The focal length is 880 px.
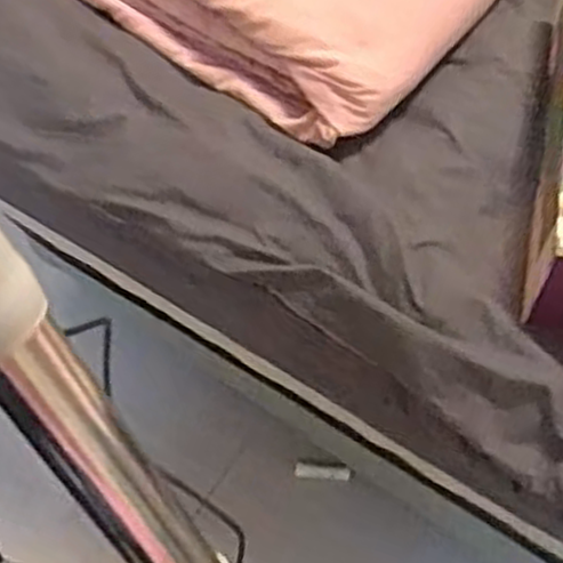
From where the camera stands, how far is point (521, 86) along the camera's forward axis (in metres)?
0.910

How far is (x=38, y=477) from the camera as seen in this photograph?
1.194m

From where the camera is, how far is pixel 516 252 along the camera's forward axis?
803 millimetres

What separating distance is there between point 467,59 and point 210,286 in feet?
1.207

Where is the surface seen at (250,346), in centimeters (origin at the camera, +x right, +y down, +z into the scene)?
(-3.3, 7.0, 97.2)

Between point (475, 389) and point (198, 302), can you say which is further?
point (198, 302)

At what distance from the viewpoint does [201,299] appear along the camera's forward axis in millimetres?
946

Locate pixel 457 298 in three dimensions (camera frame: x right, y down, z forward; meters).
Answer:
(0.152, 0.014, 0.755)

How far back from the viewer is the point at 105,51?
877 millimetres

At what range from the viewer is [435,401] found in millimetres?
743

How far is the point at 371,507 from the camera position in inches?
48.87

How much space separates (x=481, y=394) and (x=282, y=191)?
25.8cm

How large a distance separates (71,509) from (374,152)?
0.674 metres

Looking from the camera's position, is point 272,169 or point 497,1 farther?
point 497,1

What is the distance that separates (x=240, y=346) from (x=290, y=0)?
0.379 meters

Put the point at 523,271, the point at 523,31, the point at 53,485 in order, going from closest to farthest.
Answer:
1. the point at 523,271
2. the point at 523,31
3. the point at 53,485

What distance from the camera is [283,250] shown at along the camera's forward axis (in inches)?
31.78

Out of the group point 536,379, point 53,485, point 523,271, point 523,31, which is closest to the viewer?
point 536,379

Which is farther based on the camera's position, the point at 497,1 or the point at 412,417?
the point at 497,1

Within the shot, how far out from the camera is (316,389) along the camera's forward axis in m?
0.950

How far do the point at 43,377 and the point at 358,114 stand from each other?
611 mm

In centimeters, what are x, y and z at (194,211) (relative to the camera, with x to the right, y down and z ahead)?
(-8.0, -6.5, 82.1)

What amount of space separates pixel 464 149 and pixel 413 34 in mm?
125
